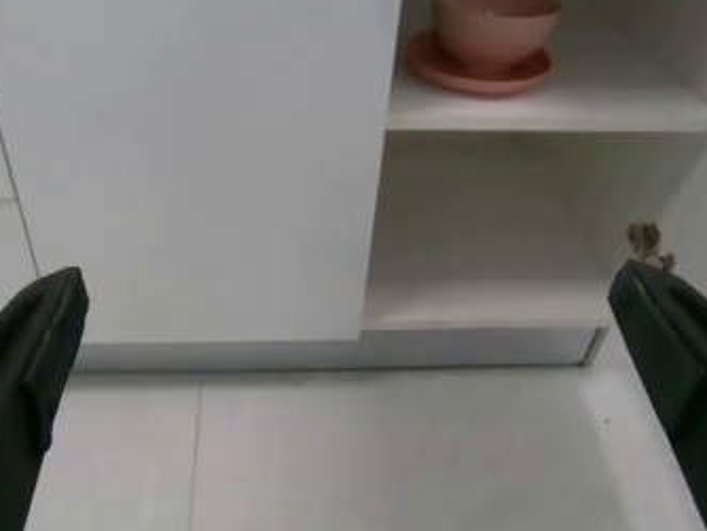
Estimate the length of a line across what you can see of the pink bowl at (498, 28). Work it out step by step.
True size ~ 13.0 cm
Endpoints: (434, 28), (553, 28)
Size in pixels = 553 - 434 = 119 px
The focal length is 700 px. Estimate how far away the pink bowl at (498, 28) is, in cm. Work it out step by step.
Depth = focal length * true size / size in pixels = 700 * 13.0 / 119 = 76.5 cm
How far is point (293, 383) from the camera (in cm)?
98.0
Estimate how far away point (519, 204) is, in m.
1.09
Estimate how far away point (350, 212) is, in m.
0.79
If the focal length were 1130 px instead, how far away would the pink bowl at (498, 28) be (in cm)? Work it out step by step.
Depth = focal length * true size / size in pixels = 1130 * 13.0 / 119 = 123.4 cm
